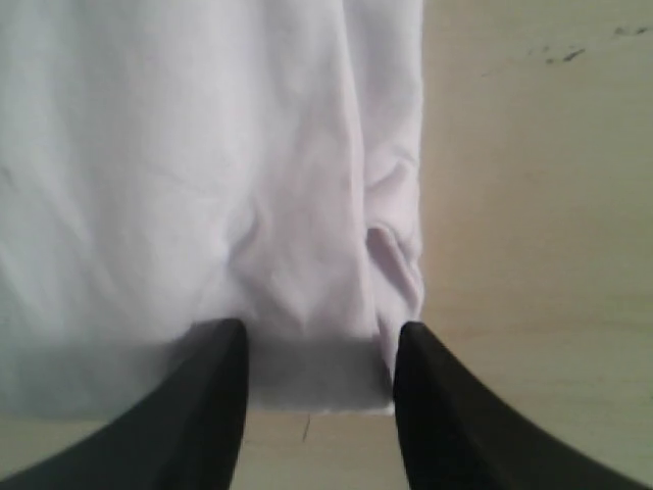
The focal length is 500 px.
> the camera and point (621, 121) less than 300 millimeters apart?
Yes
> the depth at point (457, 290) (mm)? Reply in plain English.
The camera is separated from point (457, 290) by 137 millimeters.
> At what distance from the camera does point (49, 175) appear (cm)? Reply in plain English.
Measured from the camera, point (49, 175) is 10.5 centimeters away.
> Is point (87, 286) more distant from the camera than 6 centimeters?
Yes
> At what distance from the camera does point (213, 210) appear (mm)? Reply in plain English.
Point (213, 210) appears at a camera distance of 110 millimeters.
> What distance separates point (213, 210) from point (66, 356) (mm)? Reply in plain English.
The vector from point (213, 210) to point (66, 356) has a length of 49 millimeters.
